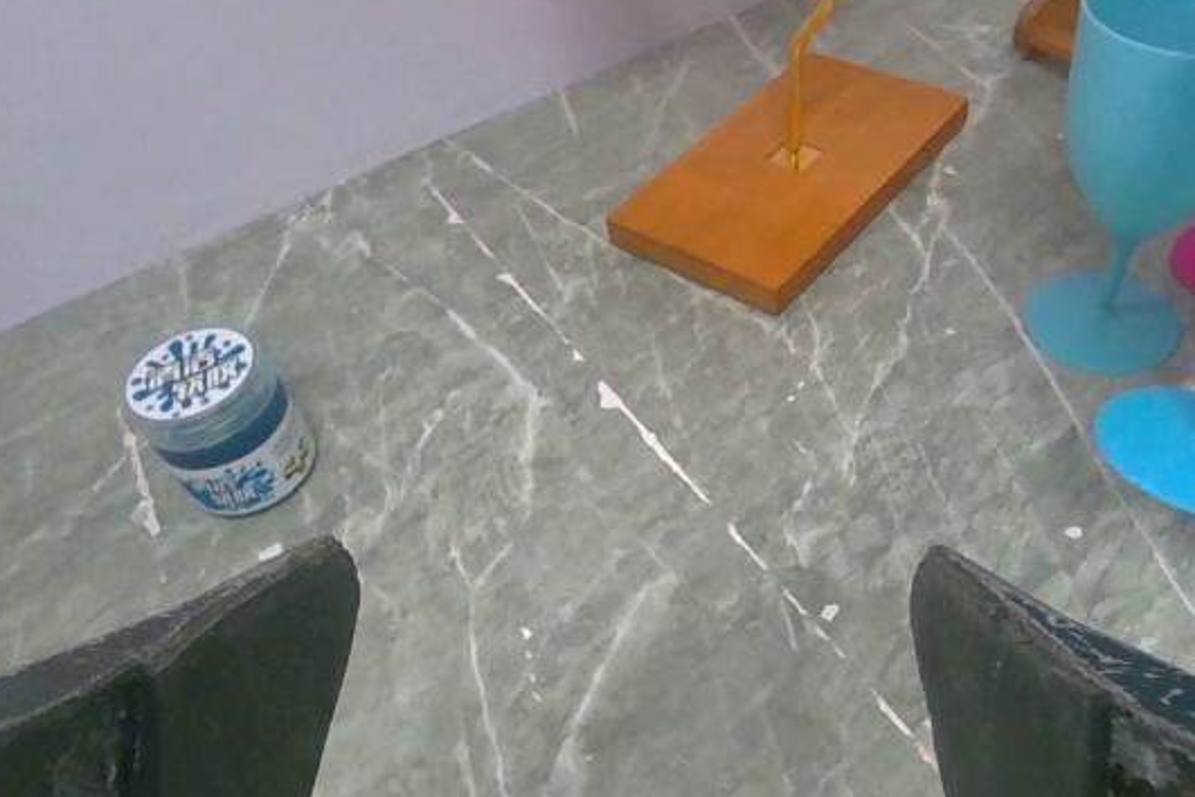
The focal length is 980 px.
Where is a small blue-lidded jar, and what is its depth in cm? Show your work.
Location: (205, 395)
Opposite edges: (159, 347), (288, 494)
Size in the image = sqrt((288 - 159)^2 + (494 - 347)^2) = 196 px
Actual size: about 8.9 cm
Depth = focal length * actual size / size in the image = 980 * 8.9 / 196 = 44.5 cm
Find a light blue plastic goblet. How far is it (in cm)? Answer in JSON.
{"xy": [1160, 1], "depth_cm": 40.2}
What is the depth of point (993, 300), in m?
0.51
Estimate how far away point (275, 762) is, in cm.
12.0
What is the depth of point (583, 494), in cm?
45.8
